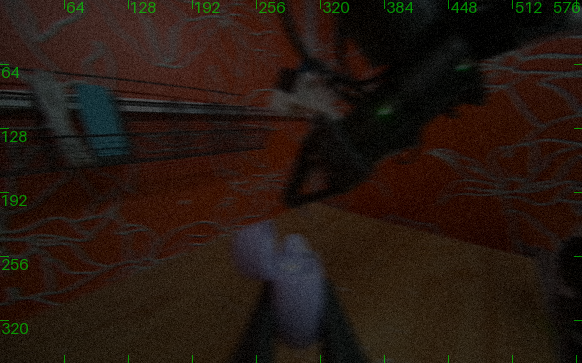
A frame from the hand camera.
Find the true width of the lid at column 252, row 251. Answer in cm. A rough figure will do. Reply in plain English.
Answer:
Edge to edge, the lid at column 252, row 251 spans 2 centimetres.
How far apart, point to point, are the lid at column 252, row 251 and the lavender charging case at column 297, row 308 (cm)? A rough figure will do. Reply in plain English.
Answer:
The segment joining the lid at column 252, row 251 and the lavender charging case at column 297, row 308 has a length of 3 centimetres.
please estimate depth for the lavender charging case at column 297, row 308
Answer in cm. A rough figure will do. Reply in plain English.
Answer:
The distance between the lens and the lavender charging case at column 297, row 308 is 7 centimetres.
